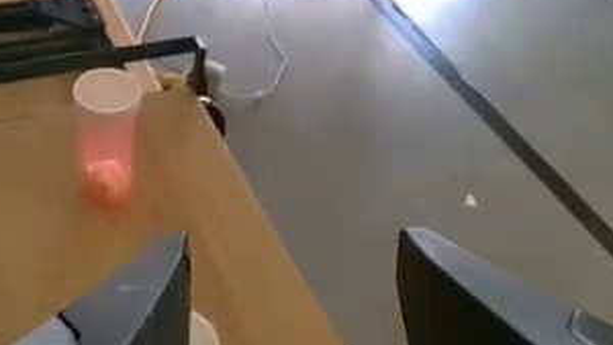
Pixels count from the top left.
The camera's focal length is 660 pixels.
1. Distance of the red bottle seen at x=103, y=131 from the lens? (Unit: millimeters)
around 269 mm
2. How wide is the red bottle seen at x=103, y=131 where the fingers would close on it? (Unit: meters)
around 0.024 m
